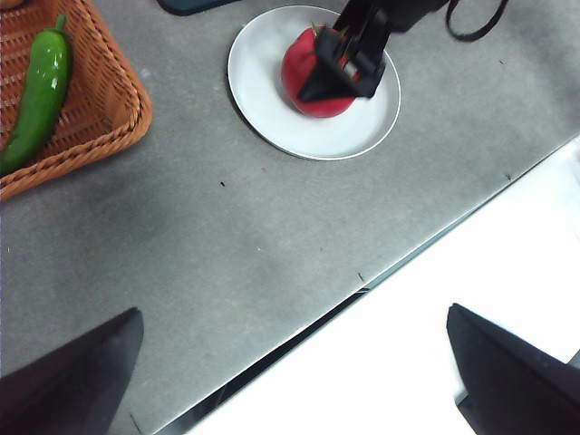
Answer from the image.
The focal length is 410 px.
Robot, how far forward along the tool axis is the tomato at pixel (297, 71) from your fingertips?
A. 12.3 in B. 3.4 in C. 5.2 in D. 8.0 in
A

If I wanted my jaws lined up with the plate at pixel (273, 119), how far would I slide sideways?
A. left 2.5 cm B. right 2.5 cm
A

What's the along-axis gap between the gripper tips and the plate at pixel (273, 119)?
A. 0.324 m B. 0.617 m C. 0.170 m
A

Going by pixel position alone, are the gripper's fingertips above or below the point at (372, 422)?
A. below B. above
B

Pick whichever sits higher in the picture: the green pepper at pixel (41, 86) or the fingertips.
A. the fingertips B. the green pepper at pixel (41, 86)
B

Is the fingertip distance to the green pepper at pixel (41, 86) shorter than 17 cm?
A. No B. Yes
A

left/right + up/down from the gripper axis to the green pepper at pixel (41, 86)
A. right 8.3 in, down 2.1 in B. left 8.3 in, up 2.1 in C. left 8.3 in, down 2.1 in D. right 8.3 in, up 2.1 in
B

